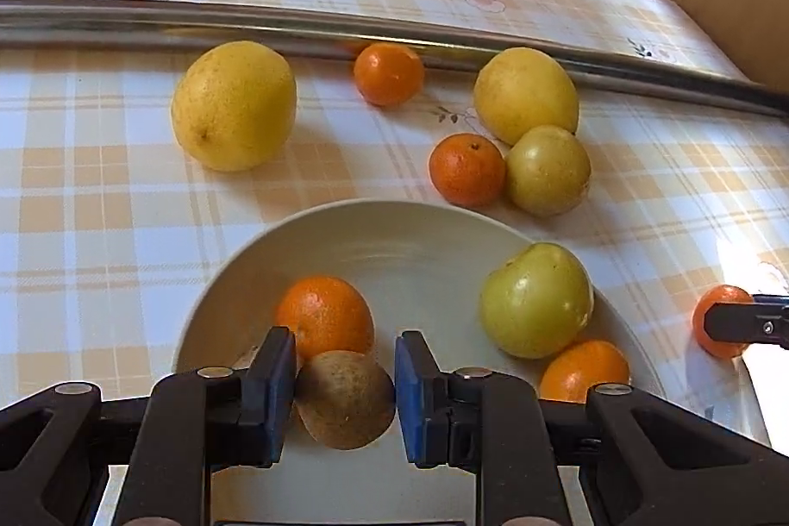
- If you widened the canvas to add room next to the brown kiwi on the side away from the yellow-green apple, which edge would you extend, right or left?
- Left
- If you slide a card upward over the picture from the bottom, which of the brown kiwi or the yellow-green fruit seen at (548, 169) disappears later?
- The yellow-green fruit
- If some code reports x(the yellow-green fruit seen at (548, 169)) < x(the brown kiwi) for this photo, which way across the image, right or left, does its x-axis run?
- Left
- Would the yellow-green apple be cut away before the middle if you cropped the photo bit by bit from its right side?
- Yes
